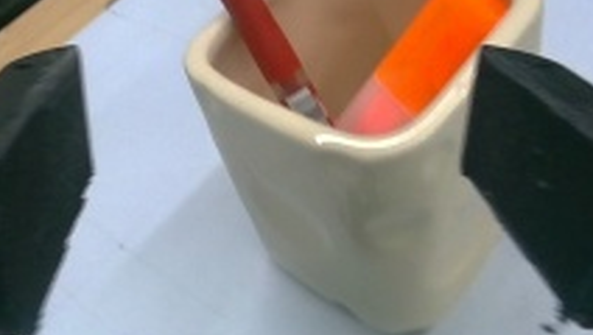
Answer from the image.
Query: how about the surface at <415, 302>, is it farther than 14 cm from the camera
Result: yes
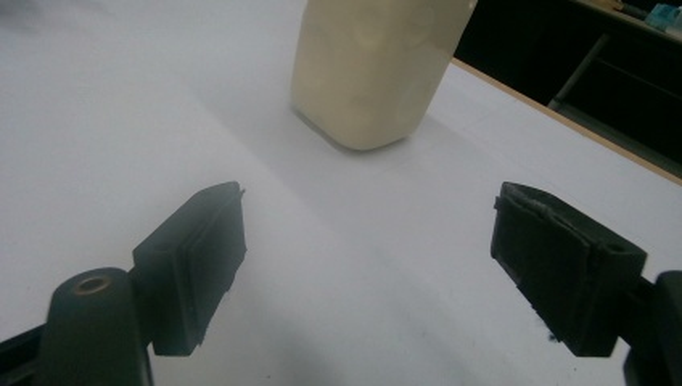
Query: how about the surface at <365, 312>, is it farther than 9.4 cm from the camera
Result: yes
